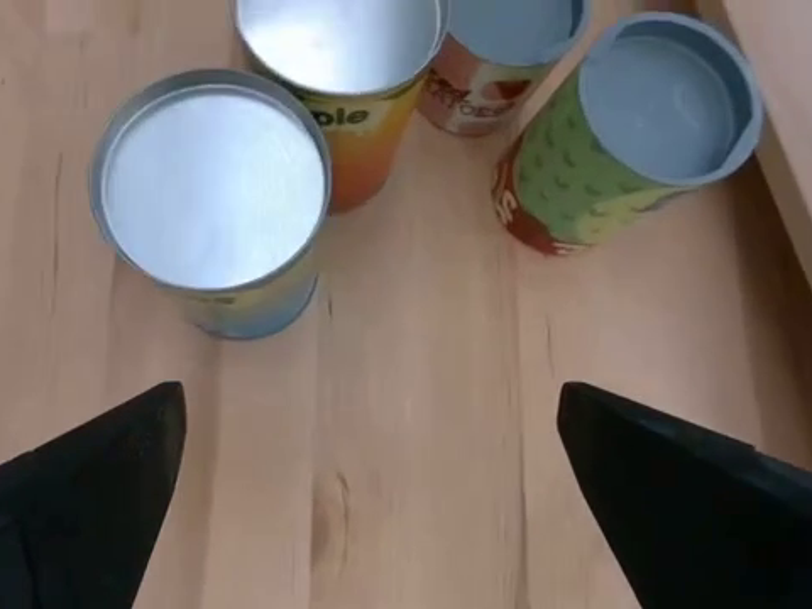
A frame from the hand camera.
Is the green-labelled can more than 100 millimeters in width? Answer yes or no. no
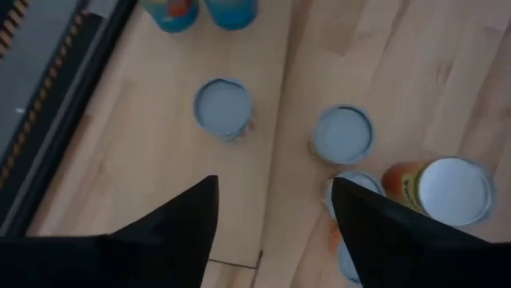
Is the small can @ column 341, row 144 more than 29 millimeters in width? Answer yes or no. yes
